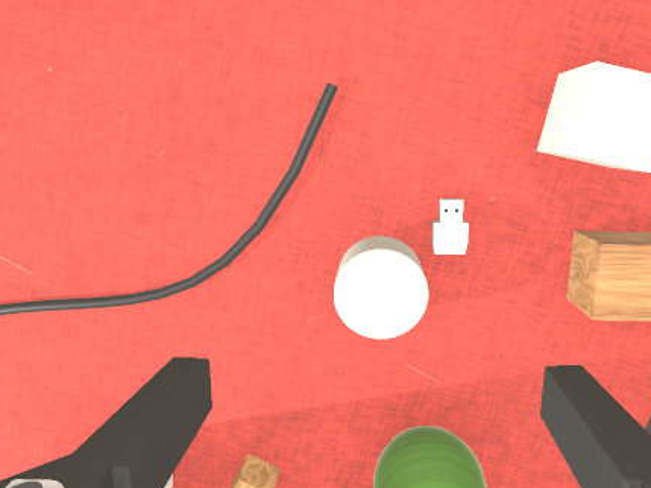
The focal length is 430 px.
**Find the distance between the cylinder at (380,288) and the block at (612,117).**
5.0 inches

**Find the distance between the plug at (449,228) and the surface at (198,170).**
5.3 inches

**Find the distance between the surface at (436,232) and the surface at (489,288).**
1.8 inches

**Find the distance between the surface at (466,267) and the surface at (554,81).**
4.2 inches

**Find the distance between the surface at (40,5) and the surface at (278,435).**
10.3 inches

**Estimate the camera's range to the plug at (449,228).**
8.6 inches

